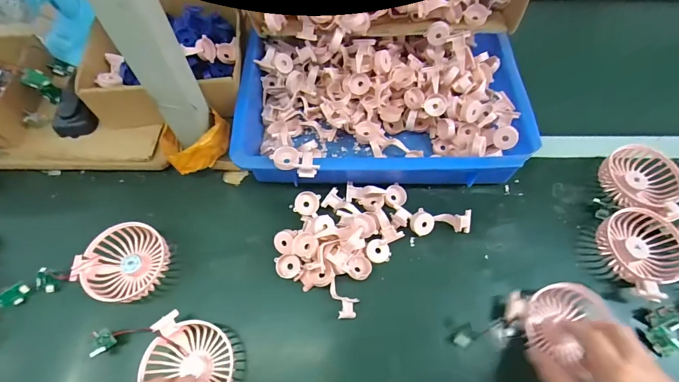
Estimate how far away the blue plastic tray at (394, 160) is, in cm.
46.8
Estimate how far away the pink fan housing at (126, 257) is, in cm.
39.8
